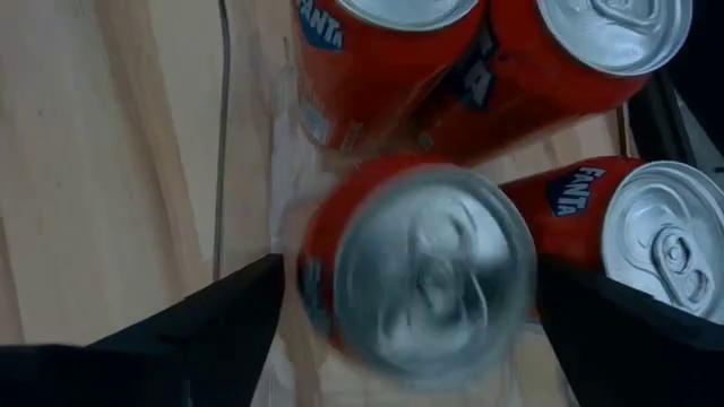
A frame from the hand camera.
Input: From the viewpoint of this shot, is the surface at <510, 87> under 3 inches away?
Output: No.
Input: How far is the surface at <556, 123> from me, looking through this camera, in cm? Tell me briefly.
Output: The distance from the camera to the surface at <556, 123> is 13.3 centimeters.
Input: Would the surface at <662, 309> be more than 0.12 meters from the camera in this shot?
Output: No.
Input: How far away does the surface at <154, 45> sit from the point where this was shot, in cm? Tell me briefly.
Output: The surface at <154, 45> sits 21.1 centimeters from the camera.
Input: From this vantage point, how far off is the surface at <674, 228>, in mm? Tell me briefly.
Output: Looking through the camera, the surface at <674, 228> is about 101 millimeters away.
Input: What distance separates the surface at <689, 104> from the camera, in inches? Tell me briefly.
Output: The camera sees the surface at <689, 104> at a depth of 9.4 inches.
